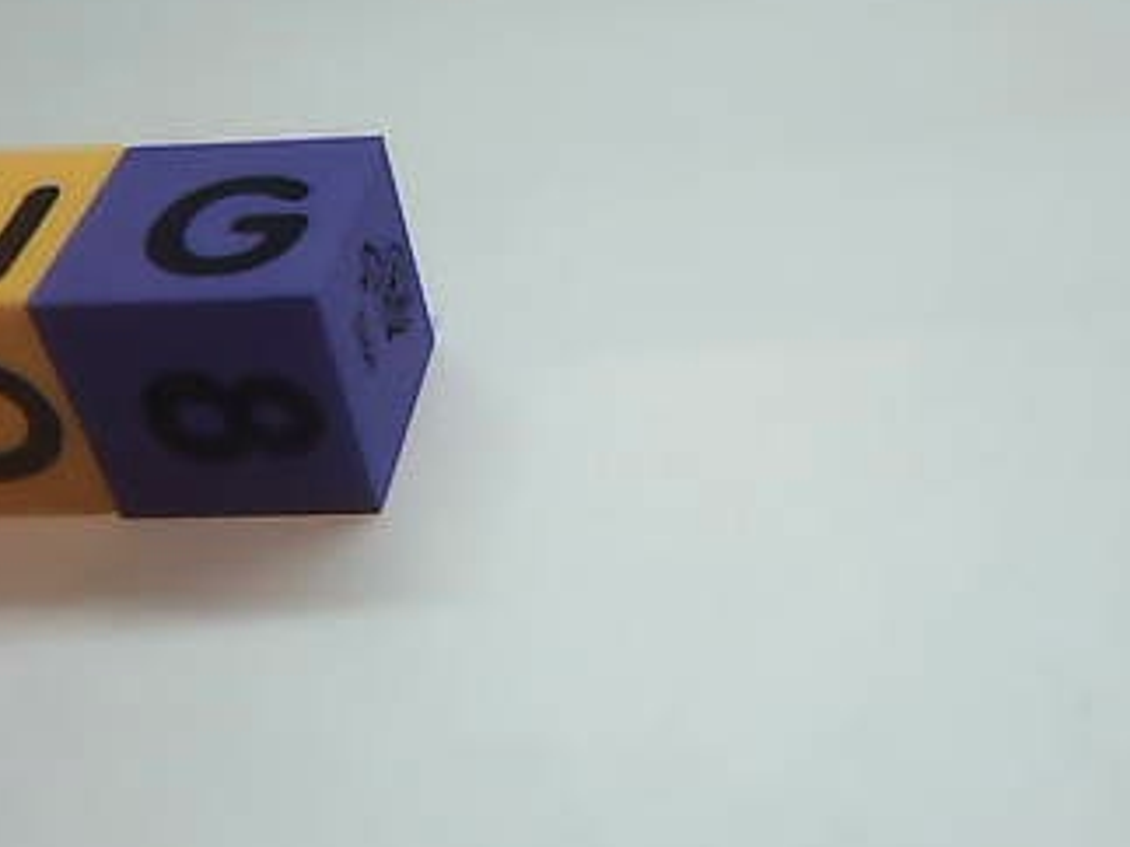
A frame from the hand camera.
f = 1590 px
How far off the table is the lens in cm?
20.3 centimeters
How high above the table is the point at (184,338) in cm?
4.4 centimeters
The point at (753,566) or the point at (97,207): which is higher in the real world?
the point at (97,207)
